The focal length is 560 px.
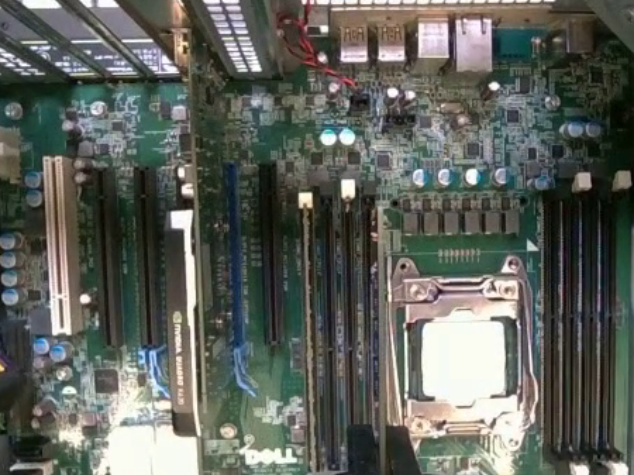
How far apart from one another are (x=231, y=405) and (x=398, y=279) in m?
0.107

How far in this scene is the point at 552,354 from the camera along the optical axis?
0.281 meters

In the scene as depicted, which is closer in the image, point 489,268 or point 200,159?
point 200,159

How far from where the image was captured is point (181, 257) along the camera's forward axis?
0.214 meters

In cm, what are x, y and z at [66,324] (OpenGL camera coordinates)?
(-12.0, -4.2, -26.8)

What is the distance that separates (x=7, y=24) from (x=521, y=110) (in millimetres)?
231

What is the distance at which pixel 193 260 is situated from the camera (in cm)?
21.4

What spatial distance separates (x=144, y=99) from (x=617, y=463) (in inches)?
11.89

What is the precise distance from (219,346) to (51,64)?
147 mm

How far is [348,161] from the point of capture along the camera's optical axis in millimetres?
283

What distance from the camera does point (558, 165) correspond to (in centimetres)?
28.1

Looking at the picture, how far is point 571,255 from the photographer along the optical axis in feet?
0.920

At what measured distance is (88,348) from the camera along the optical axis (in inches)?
11.15

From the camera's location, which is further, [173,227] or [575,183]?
[575,183]

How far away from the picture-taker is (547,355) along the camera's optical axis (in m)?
0.280

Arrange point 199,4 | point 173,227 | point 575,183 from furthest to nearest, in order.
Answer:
point 575,183 > point 173,227 > point 199,4

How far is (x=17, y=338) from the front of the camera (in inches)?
10.57

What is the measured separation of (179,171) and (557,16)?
185 mm

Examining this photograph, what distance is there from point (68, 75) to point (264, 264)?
0.129 meters

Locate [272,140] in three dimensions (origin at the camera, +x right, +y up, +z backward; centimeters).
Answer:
(-2.2, 4.9, -28.4)

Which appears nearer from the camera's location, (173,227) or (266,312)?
(173,227)

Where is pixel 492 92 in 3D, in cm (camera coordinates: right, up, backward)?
(8.6, 7.1, -27.4)

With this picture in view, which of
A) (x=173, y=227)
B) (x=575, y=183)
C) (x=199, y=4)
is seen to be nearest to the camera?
(x=199, y=4)
